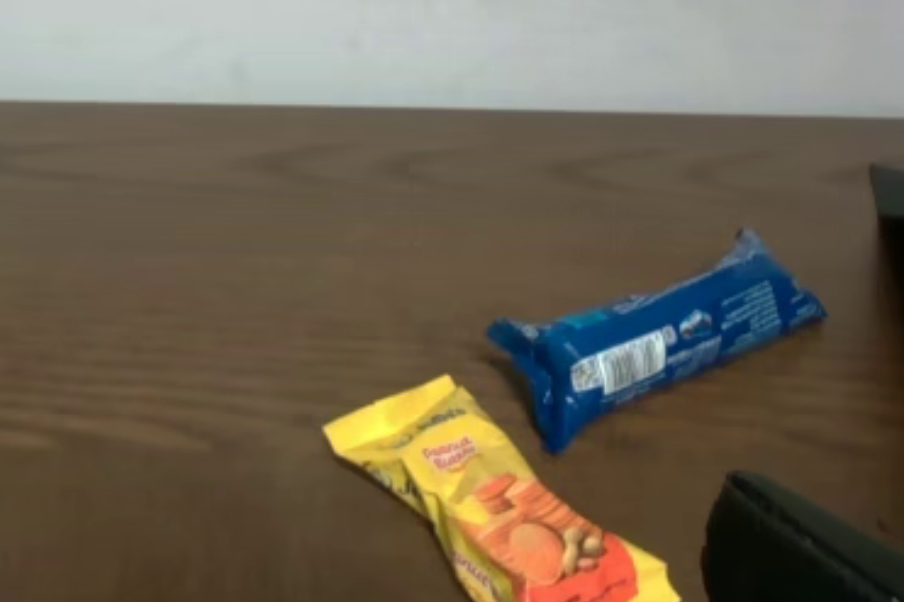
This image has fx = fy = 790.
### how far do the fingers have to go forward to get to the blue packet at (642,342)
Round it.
20 centimeters

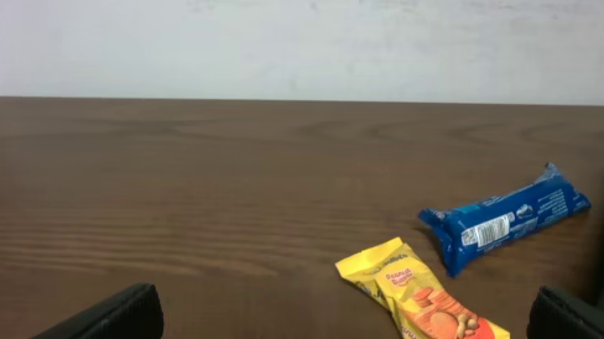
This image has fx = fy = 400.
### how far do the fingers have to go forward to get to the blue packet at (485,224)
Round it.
19 centimeters

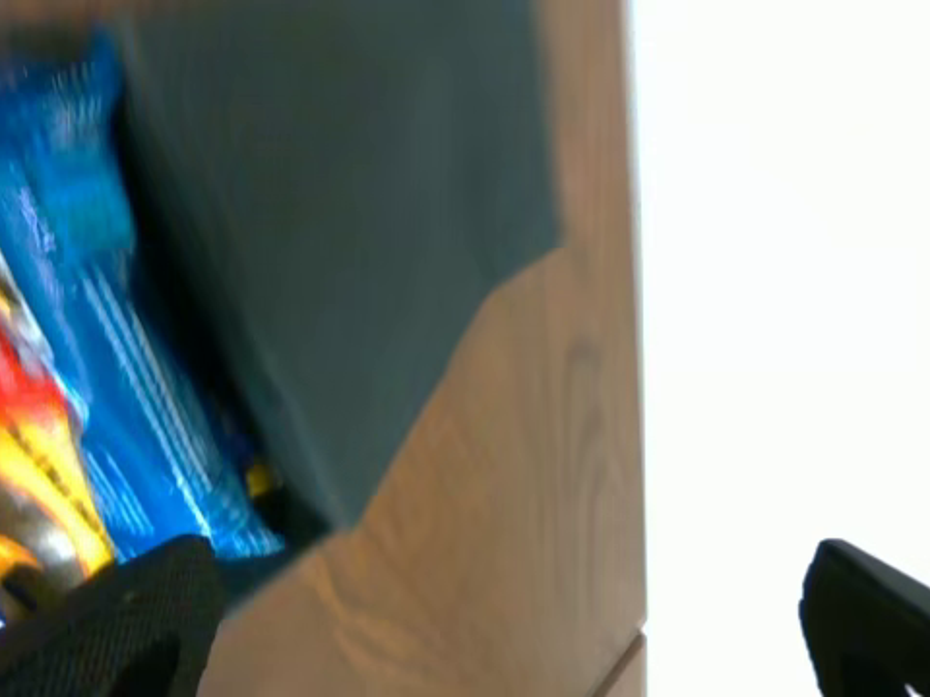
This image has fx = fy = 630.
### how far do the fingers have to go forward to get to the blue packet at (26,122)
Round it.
13 centimeters

